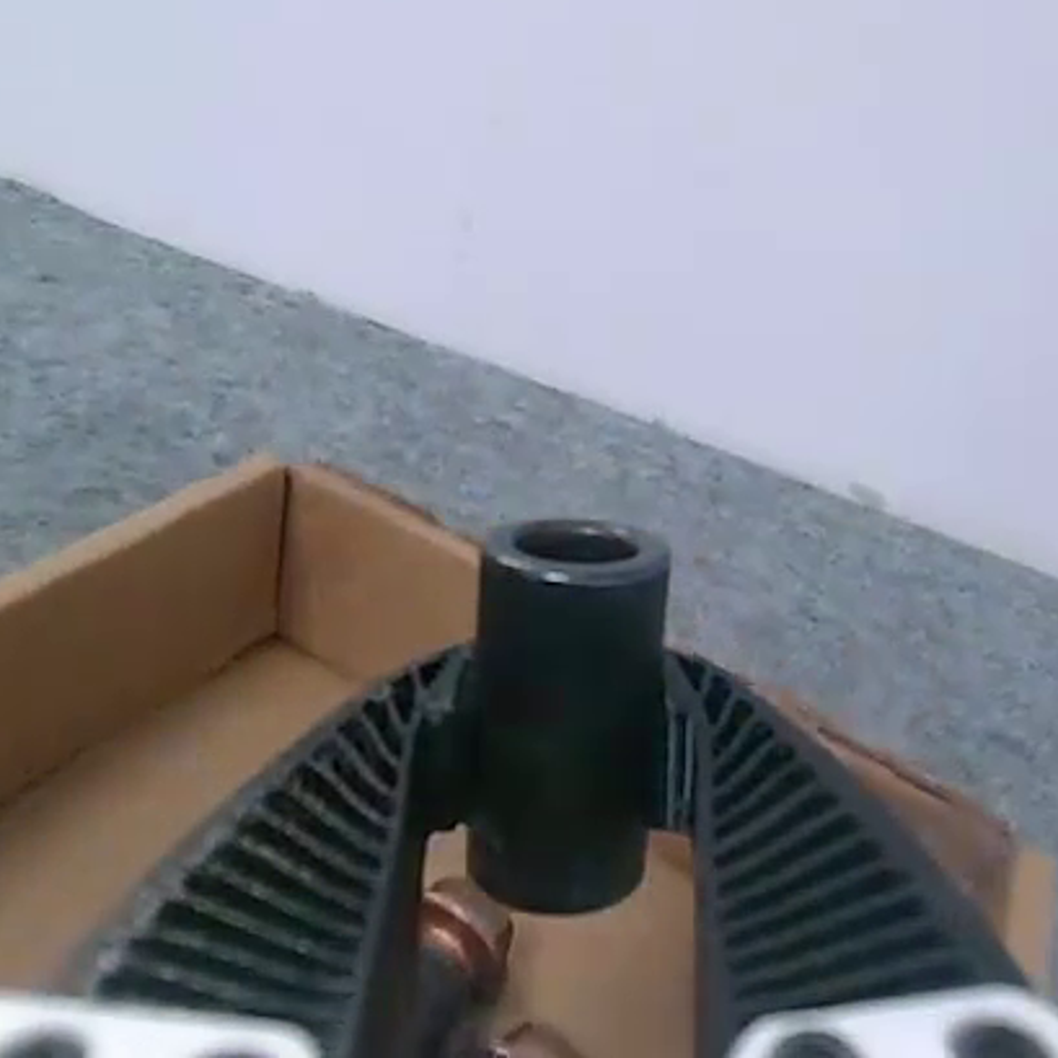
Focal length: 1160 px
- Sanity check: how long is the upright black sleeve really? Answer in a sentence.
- The real-world length of the upright black sleeve comes to approximately 3.8 centimeters.
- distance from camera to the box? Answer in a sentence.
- From where the picture was taken, the box is about 18.6 centimeters away.
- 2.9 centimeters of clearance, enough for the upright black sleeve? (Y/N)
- Y
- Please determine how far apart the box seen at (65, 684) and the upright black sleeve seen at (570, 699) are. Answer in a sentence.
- The 3D distance between the box and the upright black sleeve comes to 11.4 centimeters.
